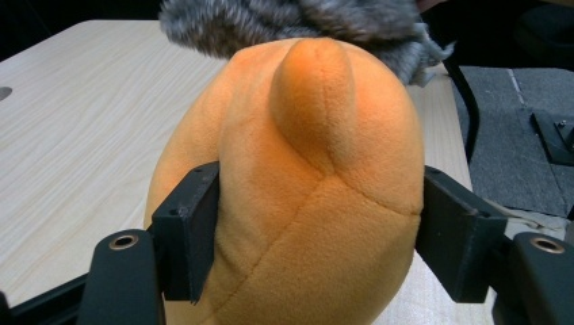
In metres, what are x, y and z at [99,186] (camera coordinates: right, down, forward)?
(-0.148, 0.019, 0.231)

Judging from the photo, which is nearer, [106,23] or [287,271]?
[287,271]

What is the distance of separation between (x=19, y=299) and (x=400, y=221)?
219mm

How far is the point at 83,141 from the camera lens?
273 millimetres

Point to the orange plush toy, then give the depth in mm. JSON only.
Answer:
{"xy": [305, 197], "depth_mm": 69}

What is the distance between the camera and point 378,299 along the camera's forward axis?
7.7 centimetres

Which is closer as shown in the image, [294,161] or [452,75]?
[294,161]

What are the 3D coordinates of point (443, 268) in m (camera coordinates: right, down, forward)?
(0.039, 0.027, 0.074)

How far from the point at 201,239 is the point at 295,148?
3.2cm

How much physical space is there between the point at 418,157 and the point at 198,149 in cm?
6.4

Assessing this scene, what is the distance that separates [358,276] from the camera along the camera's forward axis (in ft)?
0.232

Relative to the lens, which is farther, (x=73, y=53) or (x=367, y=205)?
(x=73, y=53)

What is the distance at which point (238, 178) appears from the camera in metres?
0.075

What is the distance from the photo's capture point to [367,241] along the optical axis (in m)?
0.069

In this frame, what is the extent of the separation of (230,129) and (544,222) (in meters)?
0.351

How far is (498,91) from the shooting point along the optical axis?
1.381 meters

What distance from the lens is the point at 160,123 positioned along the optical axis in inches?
11.11

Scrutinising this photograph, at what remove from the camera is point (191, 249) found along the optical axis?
66mm
